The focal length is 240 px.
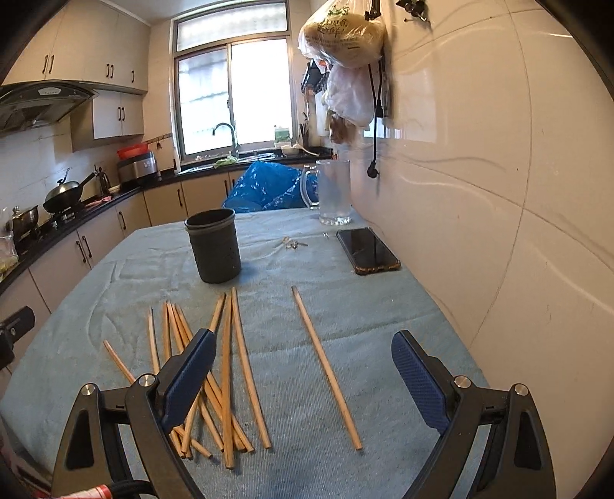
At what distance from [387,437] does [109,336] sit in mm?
367

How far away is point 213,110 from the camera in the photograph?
5.772ft

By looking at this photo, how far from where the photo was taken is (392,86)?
478mm

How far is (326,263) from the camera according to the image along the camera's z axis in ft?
1.310

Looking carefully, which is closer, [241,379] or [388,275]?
[241,379]

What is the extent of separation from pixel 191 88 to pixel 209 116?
39.8 centimetres

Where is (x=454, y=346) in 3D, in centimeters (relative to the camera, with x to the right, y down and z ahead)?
(17.6, 9.4, 21.9)

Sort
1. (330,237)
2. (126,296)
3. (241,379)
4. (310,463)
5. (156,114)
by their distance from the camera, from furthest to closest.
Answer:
(156,114)
(330,237)
(126,296)
(241,379)
(310,463)

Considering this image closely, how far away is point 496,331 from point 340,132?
3.570 ft

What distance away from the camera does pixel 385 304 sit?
29.8 cm

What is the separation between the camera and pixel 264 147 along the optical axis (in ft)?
6.416

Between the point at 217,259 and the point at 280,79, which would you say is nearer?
the point at 217,259

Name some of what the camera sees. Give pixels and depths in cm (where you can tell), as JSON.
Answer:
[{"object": "glass mug", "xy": [334, 191]}, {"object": "dark cylindrical holder", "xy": [213, 245], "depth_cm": 32.9}, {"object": "black phone", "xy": [368, 250], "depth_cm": 41.6}, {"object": "blue bag", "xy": [265, 186], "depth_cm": 89.9}]

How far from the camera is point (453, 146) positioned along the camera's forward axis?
330mm

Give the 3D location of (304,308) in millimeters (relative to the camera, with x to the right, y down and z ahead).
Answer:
(2, 55, 296)

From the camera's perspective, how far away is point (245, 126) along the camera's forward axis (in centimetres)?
185.1

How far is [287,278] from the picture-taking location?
1.207ft

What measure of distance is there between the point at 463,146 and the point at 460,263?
8.42 inches
